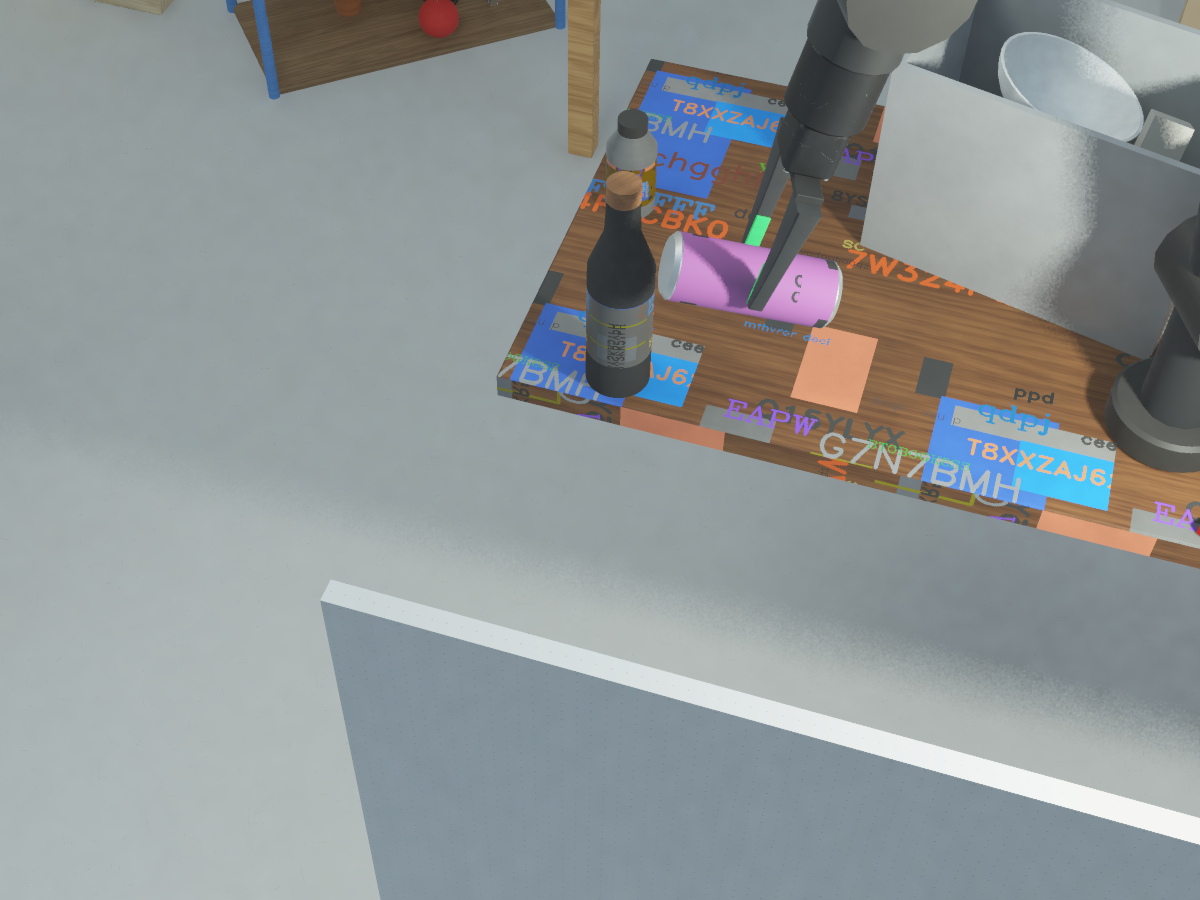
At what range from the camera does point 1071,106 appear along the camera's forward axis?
156.7 cm

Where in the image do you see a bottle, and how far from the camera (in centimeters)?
(620, 295), 140.1 centimeters

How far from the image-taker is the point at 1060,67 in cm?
157.0

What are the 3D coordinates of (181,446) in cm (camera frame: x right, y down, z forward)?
(-66.1, -0.6, 258.3)

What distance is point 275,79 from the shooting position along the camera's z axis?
10.227 feet

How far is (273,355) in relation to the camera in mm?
2713

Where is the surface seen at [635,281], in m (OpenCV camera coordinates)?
(0.030, -0.144, 1.394)

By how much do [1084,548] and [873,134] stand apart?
38.66 inches

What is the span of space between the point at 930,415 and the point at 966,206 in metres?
0.206

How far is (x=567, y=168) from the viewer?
3.030m

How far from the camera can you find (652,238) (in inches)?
64.59

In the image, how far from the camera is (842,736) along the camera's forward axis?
115.3cm

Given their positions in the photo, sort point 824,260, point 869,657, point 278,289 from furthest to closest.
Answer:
1. point 278,289
2. point 869,657
3. point 824,260

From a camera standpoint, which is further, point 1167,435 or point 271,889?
point 271,889

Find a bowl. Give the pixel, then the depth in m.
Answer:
(1068, 84), 1.571 m

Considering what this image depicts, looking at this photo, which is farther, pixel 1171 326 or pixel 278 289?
pixel 278 289

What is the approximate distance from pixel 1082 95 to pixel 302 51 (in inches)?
79.20

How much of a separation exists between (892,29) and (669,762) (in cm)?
55.9

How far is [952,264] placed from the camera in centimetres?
159.1
